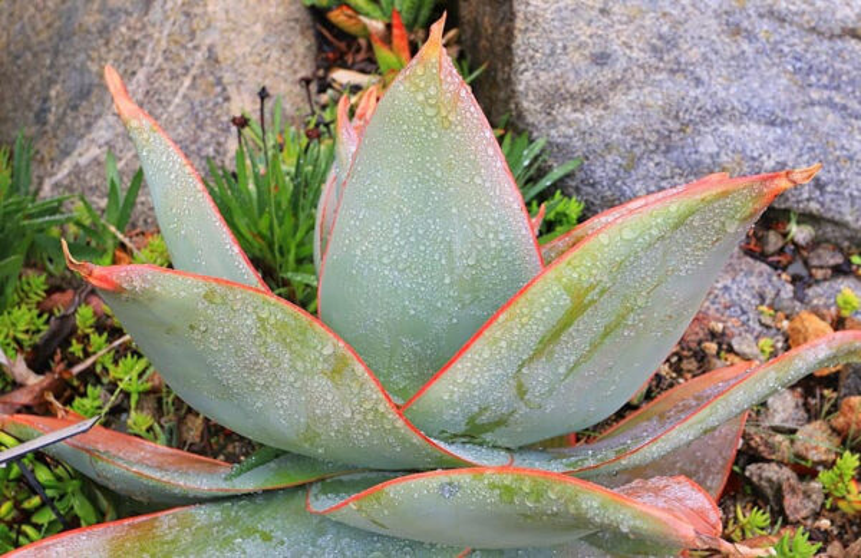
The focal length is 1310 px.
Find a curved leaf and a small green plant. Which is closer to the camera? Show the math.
Curved leaf: at (267, 369), depth ~ 62.0 cm
Small green plant: at (276, 201), depth ~ 96.6 cm
Comparison: 62.0 < 96.6
Closer to the camera: curved leaf
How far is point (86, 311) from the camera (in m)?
0.939
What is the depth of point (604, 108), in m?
1.076
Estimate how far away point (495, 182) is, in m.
0.639
